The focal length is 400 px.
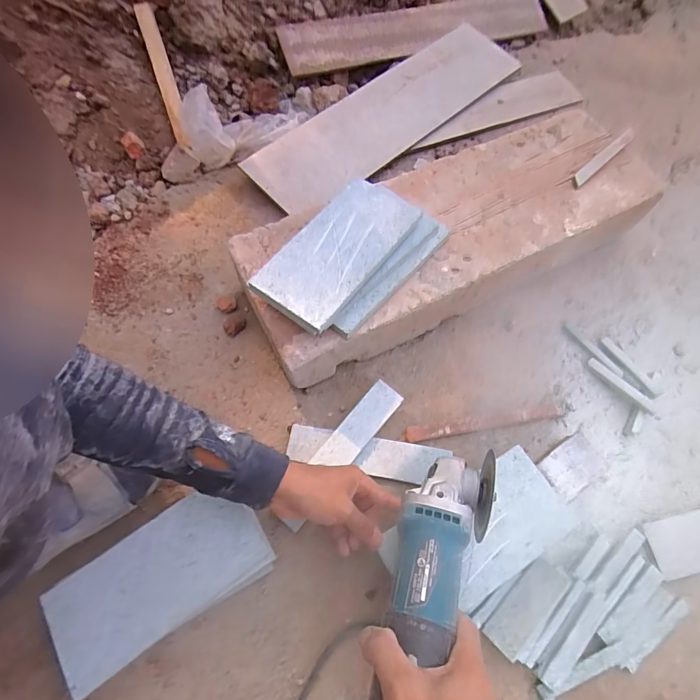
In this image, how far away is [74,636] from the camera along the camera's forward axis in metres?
0.375

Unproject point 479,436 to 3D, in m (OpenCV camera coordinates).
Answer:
(0.167, 0.112, 0.516)

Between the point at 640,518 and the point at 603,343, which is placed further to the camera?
the point at 603,343

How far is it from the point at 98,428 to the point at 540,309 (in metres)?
0.575

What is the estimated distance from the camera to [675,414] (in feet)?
1.771

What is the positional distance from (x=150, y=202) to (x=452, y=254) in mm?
513

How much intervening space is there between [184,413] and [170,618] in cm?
20.2

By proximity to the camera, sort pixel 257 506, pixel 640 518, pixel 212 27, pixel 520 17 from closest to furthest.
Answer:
pixel 257 506 → pixel 640 518 → pixel 212 27 → pixel 520 17

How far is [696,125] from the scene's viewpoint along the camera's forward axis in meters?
0.784

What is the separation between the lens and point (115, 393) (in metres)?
0.336

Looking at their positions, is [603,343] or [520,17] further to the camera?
[520,17]

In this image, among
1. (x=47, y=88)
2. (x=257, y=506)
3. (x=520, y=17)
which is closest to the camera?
(x=257, y=506)

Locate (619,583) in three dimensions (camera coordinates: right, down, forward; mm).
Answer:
(296, 256, 438)

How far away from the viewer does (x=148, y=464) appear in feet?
1.170

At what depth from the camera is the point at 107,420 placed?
334 millimetres

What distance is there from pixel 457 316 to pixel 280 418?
28.9cm

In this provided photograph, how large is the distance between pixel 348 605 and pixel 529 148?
0.657 metres

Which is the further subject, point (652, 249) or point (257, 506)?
point (652, 249)

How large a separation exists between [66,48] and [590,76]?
0.993 m

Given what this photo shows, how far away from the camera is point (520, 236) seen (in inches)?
20.73

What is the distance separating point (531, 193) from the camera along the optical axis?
1.827 ft

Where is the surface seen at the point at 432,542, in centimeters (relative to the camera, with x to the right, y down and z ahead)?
(7.0, 16.4, 34.0)

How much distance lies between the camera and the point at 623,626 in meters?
0.421
